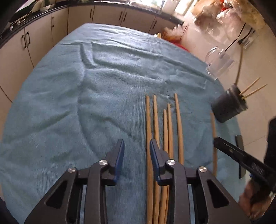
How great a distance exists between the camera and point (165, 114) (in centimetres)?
17.7

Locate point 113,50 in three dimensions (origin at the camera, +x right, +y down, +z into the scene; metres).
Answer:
(-0.059, -0.161, 0.224)

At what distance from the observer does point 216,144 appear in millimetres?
132

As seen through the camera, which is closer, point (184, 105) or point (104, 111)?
point (104, 111)

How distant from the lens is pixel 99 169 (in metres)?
0.07

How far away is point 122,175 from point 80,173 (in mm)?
62

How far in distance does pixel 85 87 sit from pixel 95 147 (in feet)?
0.31

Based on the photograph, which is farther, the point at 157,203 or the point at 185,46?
the point at 185,46

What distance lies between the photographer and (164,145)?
0.494ft

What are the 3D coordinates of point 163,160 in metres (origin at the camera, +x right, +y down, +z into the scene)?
(0.022, 0.039, 0.082)

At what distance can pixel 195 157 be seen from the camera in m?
0.16

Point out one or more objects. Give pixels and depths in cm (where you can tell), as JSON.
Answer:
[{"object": "clear glass jug", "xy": [219, 63]}, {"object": "blue towel", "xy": [86, 90], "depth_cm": 15.1}, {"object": "cup", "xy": [227, 106], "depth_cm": 20.2}]

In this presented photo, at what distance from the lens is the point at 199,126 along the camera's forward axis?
0.657 ft

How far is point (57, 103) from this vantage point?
125mm

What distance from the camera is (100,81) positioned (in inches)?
6.58

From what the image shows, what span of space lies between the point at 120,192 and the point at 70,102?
0.14m

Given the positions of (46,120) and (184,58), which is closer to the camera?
(46,120)

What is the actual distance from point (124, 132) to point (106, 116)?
34mm
